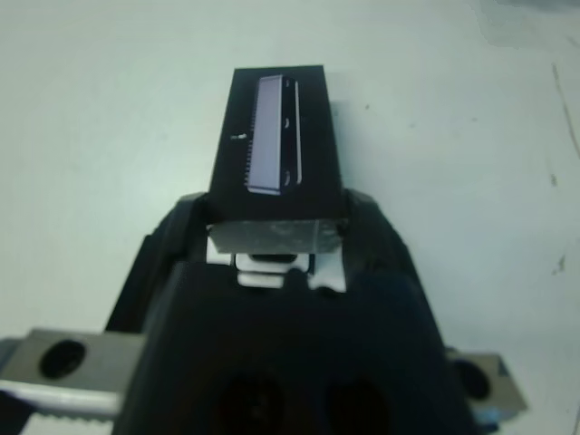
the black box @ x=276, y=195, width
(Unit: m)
It's about 0.053 m across.
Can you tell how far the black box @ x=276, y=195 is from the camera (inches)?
Maybe 4.1 in.
